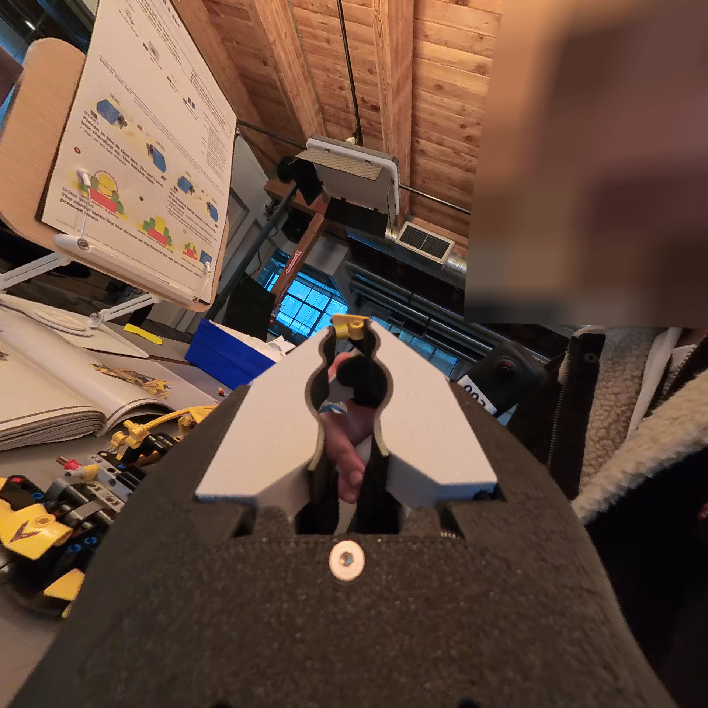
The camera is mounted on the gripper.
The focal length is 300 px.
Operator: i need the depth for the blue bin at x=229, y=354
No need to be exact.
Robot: approximately 66 centimetres
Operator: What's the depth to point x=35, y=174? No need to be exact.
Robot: approximately 32 centimetres
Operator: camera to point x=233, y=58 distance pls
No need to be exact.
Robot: approximately 360 centimetres
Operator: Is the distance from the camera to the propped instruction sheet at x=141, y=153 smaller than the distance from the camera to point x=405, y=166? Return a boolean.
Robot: true
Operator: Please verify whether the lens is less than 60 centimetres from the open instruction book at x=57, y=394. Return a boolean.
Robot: true
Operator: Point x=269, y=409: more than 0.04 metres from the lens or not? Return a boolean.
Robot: true
